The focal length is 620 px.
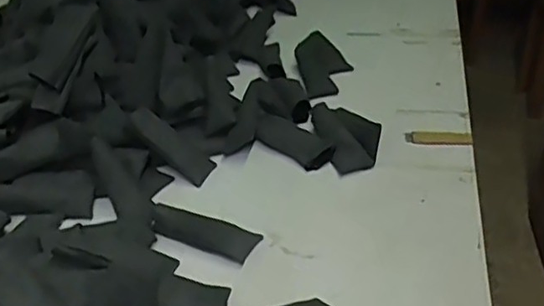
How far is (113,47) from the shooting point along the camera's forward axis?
0.746 meters

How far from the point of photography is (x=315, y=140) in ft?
2.300

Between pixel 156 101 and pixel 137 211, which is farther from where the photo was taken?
pixel 156 101

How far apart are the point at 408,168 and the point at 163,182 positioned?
10.77 inches

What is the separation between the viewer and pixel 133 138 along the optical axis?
678mm

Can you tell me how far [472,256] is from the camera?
0.589 metres

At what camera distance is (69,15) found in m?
0.714

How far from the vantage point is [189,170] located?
0.684 m

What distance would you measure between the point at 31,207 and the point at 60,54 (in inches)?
6.54

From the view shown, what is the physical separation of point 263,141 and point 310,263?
193 mm

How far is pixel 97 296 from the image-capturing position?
1.567 ft

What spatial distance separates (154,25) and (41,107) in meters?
0.162

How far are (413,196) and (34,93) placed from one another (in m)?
0.425

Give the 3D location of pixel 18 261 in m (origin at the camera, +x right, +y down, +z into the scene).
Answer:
(-0.184, 0.079, 0.459)

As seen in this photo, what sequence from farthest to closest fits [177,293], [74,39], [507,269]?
[507,269], [74,39], [177,293]

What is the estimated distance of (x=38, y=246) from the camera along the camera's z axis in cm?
57.2

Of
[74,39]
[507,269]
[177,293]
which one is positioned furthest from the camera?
[507,269]

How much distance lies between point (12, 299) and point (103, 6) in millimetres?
417

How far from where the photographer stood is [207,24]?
860 millimetres

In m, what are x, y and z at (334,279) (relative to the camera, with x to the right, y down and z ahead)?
(0.060, 0.123, 0.599)

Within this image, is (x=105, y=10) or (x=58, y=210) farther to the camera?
(x=105, y=10)

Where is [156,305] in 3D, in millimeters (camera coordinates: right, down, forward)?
(-94, 125, 510)
